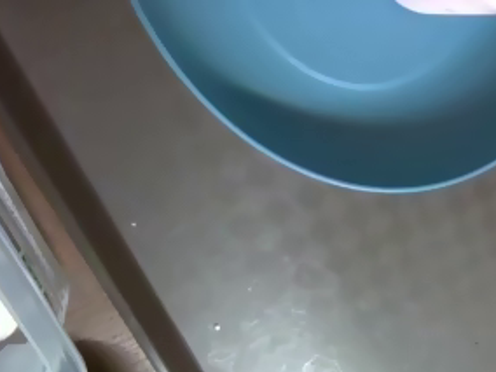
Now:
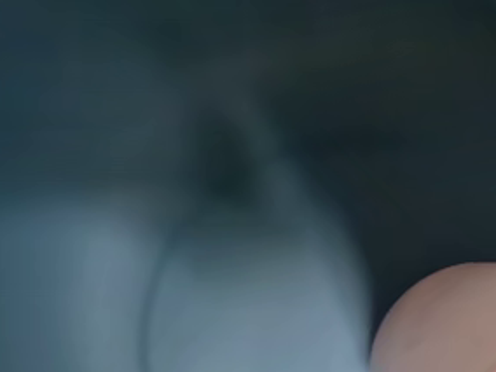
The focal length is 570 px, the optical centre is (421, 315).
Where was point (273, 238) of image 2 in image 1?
out of view
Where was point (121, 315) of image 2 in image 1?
out of view
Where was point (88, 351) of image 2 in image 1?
out of view
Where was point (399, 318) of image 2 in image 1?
out of view
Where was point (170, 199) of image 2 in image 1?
out of view
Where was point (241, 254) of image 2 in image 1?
out of view
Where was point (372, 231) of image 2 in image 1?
out of view
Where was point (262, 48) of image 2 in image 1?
out of view
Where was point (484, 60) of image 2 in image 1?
out of view
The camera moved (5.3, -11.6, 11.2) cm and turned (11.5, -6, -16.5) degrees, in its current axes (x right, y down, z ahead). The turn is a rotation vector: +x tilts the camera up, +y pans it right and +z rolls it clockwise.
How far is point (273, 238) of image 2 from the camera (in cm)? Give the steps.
Same point in image 1: out of view, so can't triangulate
Depth ≈ 14.6 cm
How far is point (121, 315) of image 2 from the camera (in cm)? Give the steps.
Same point in image 1: out of view, so can't triangulate
Depth ≈ 14.1 cm
